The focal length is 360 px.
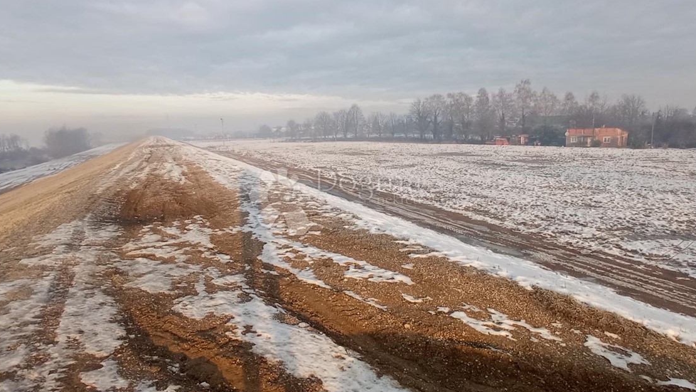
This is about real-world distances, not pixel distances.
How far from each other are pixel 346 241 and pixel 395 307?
3.91 m

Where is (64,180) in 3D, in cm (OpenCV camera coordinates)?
(-2031, -111, 2611)

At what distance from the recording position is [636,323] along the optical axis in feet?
20.1

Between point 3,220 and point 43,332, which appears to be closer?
point 43,332

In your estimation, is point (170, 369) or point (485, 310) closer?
point (170, 369)

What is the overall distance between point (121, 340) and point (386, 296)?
4365 mm

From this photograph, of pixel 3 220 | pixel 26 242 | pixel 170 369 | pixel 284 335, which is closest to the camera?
pixel 170 369

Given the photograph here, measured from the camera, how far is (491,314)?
6362 millimetres

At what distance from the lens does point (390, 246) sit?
9.82 m

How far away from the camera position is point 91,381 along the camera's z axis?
4281 mm

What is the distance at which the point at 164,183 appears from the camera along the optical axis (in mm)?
19926

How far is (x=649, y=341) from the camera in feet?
18.5

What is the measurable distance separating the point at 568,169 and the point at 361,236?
23481 mm

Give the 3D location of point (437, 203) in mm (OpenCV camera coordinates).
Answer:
(4009, 349, 16406)

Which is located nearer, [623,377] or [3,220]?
[623,377]

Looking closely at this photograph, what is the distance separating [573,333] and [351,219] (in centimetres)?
784

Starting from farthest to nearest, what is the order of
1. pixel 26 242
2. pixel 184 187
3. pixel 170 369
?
1. pixel 184 187
2. pixel 26 242
3. pixel 170 369

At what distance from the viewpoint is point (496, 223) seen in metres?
12.8

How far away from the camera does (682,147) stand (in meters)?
54.5

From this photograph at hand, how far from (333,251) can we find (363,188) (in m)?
11.6

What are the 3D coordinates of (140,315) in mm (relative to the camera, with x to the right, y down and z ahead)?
(-3394, 1968, 5944)

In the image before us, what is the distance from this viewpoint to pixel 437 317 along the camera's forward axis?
6.22 m

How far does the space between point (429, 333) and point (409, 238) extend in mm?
4945
